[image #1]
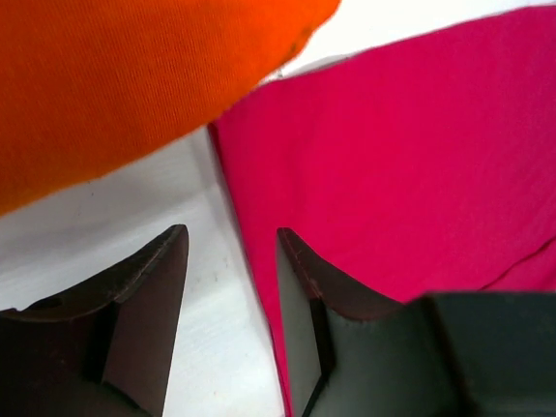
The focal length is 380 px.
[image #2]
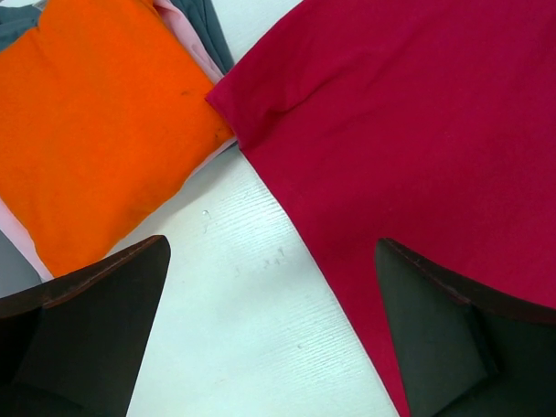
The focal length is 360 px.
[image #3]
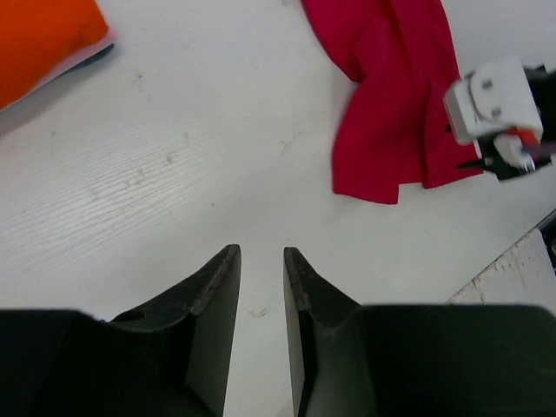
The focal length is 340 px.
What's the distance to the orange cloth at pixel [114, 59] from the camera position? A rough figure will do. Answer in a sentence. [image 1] The orange cloth at pixel [114, 59] appears at a camera distance of 0.07 meters.
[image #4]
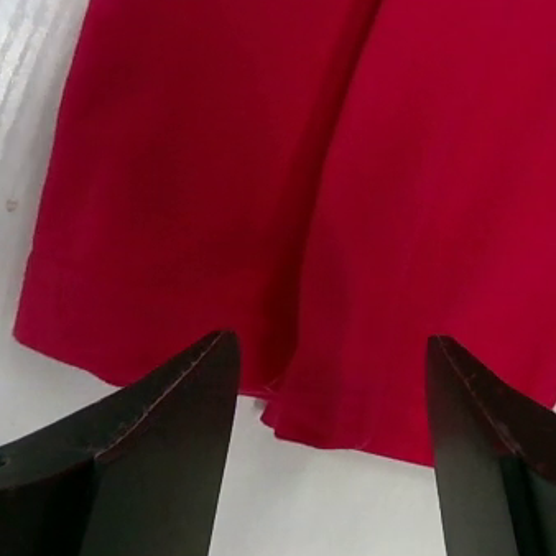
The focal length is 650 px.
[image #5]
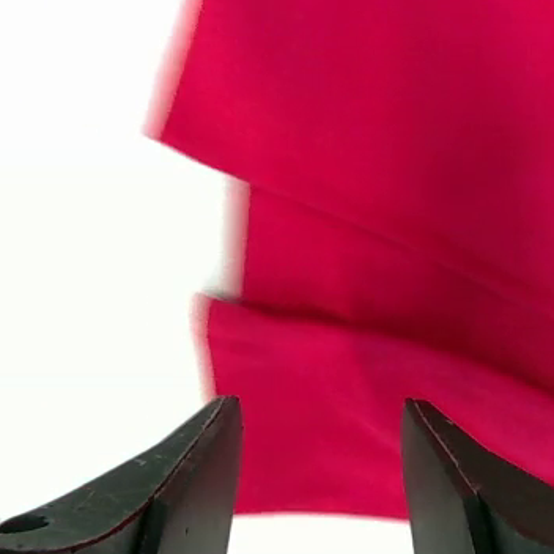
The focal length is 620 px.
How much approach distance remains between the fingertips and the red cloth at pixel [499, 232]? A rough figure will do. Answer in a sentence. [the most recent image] Looking down the gripper's axis, the fingertips are behind the red cloth at pixel [499, 232] by 0.06 meters.
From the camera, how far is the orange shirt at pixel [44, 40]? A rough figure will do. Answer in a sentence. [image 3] Relative to the camera, the orange shirt at pixel [44, 40] sits at a depth of 0.24 meters.
